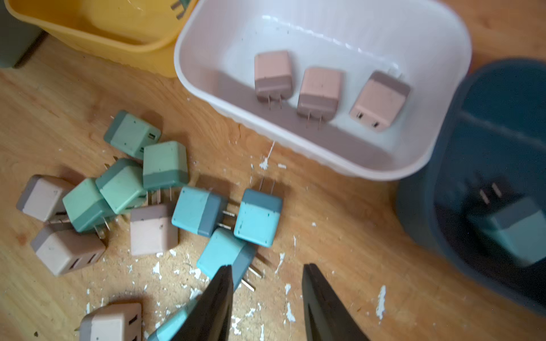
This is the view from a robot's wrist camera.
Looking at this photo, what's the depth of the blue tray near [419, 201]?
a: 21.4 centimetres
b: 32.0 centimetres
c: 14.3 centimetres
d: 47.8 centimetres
c
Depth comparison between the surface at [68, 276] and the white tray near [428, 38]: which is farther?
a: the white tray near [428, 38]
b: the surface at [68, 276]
b
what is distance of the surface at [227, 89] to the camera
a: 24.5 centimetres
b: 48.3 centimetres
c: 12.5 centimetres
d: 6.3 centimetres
a
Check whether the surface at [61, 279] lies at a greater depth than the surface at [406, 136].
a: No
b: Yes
b
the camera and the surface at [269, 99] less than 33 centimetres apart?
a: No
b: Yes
b
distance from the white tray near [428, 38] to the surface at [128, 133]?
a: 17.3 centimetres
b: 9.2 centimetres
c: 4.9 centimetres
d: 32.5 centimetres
d
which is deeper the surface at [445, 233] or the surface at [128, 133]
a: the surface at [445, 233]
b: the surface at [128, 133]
b
